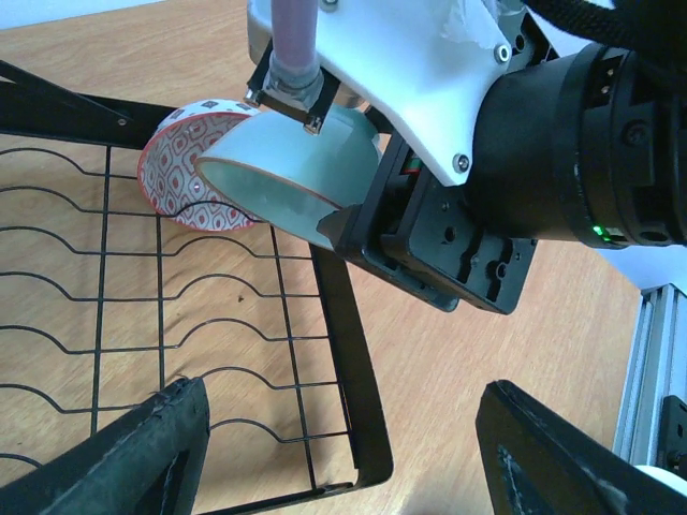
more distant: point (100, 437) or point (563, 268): Point (563, 268).
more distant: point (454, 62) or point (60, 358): Point (60, 358).
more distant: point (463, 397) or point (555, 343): Point (555, 343).
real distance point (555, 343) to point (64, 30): 607 millimeters.
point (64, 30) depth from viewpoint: 413 millimeters.
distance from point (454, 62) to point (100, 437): 123 millimeters.
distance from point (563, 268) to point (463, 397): 265 millimeters.
